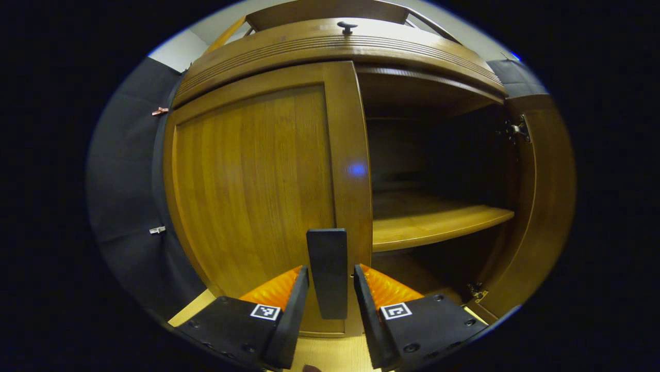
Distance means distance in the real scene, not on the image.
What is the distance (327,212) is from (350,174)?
0.150 ft

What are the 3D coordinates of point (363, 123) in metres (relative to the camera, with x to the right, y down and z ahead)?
(0.031, -0.068, 0.139)

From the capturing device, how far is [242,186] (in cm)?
15.3

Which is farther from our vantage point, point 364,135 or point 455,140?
point 455,140

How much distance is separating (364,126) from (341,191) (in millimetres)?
71

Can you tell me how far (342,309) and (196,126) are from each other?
11.63 inches

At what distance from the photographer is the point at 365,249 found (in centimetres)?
15.4

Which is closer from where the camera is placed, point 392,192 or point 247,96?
point 247,96

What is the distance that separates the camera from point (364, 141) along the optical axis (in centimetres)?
14.1

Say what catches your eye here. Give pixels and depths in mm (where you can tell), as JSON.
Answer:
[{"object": "shelf", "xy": [438, 222], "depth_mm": 191}, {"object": "wooden shoe cabinet", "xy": [330, 46]}]

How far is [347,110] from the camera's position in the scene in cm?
13.7

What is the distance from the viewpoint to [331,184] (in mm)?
149

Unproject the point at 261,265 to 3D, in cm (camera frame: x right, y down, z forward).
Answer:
(-8.3, 10.6, 16.8)

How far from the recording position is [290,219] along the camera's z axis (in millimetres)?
156

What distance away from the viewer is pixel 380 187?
498 millimetres

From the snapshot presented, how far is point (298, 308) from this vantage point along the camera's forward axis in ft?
0.254

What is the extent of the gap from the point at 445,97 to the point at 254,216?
0.357 m

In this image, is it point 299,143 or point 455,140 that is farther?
point 455,140
